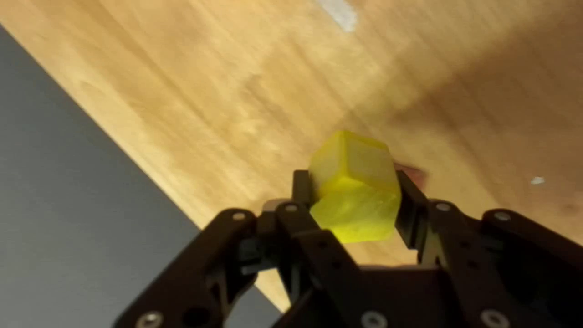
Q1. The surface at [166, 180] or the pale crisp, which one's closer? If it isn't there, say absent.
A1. absent

Q2. Where in the image do you see the cube-like yellow block, and how far from the camera (in m)? If it isn't there, say absent.
A2. [355, 189], 0.140 m

